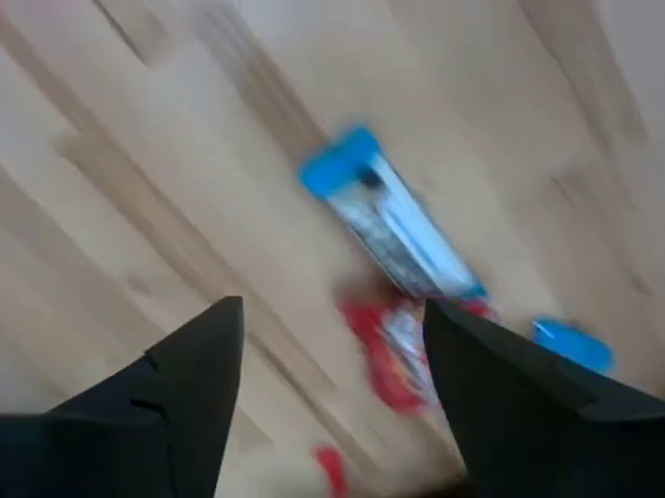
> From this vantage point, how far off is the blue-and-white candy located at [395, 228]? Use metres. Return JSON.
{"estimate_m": 0.187}
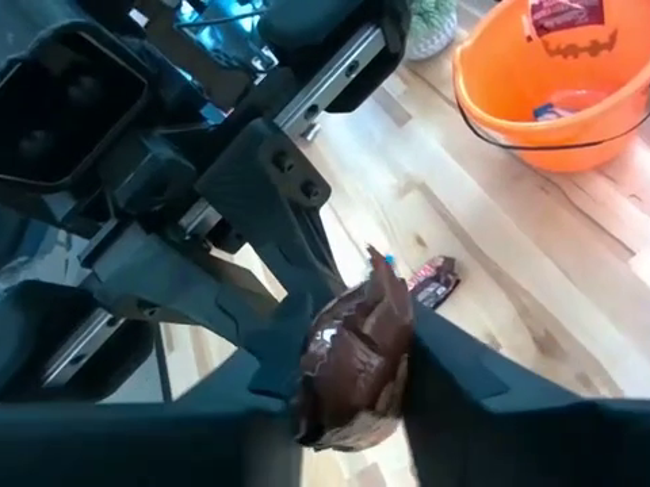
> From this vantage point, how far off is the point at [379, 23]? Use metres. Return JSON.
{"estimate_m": 0.142}
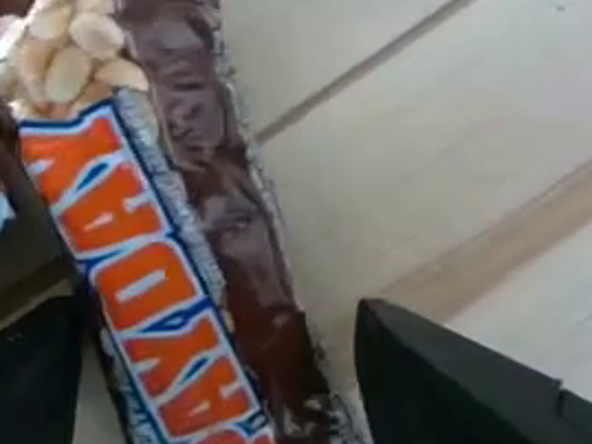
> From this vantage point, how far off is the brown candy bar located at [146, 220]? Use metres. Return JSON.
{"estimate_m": 0.086}
